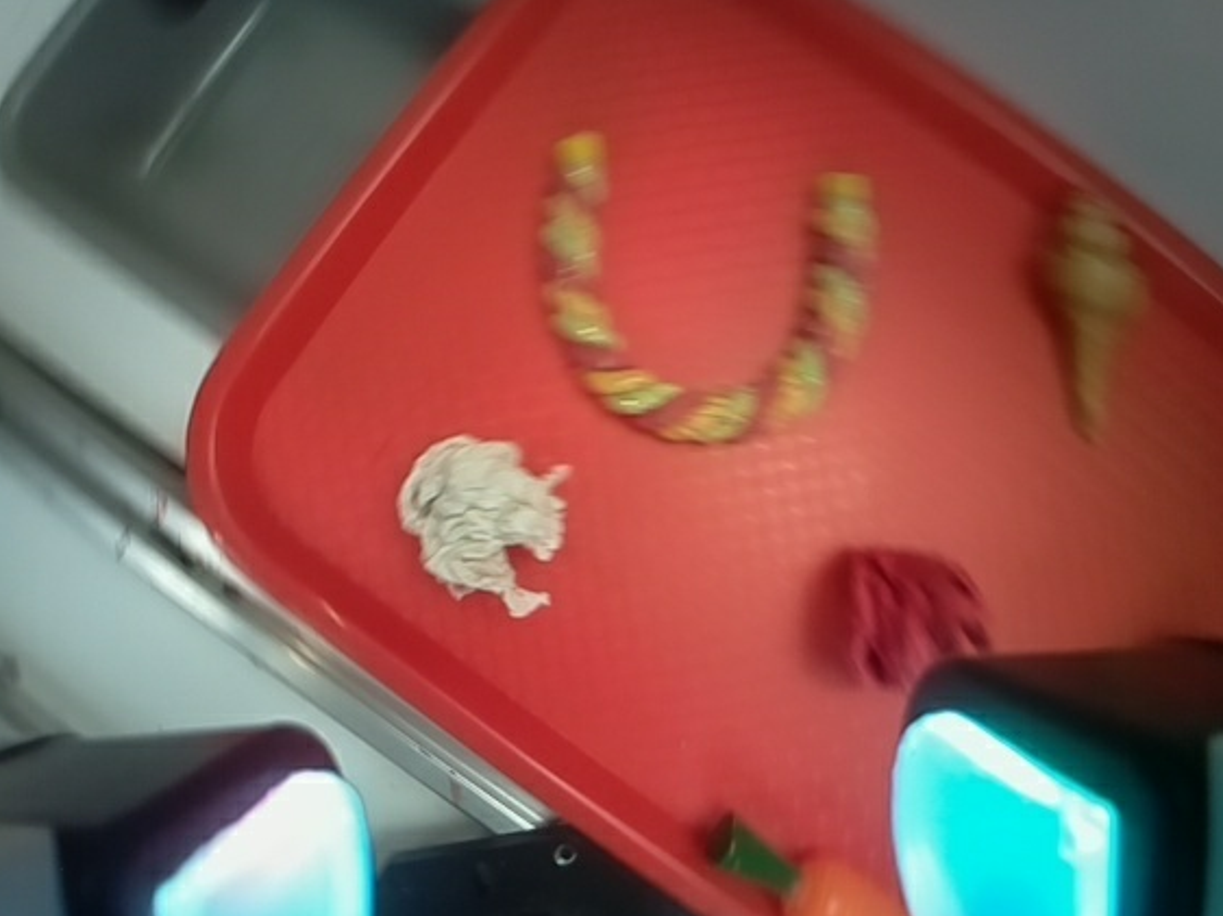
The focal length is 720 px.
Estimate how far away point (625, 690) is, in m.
0.252
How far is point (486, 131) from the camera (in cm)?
25.5
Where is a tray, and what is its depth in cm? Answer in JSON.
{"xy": [1195, 386], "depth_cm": 26.1}
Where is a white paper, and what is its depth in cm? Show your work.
Position in the image: (482, 521)
Endpoints: (396, 504), (562, 541)
Size in pixels = √((562 − 396)² + (541 − 504)²) = 170 px
Physical size ≈ 5.3 cm
Distance = focal length × physical size ÷ size in pixels = 720 × 5.3 ÷ 170 = 22.4 cm
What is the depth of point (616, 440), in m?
0.253
